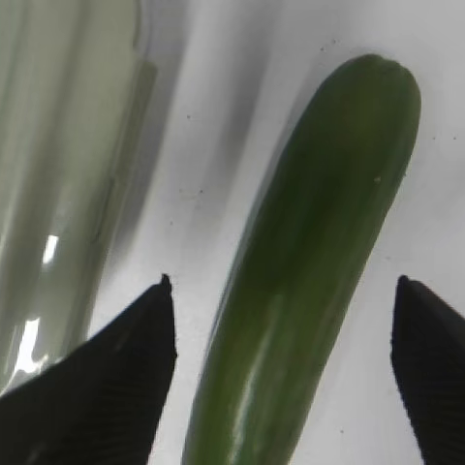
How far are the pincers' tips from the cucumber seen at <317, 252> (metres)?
0.030 metres
